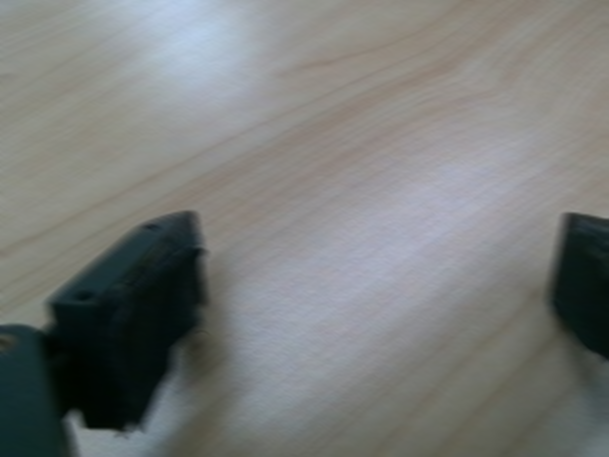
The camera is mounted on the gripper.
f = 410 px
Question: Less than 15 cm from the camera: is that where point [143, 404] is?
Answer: yep

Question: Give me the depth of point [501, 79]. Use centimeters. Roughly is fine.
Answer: 13 cm

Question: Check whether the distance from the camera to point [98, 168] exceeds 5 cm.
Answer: yep

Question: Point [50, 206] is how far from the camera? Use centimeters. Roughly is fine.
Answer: 12 cm

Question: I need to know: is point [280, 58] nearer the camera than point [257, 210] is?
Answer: nope

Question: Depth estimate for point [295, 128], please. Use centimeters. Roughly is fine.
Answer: 12 cm

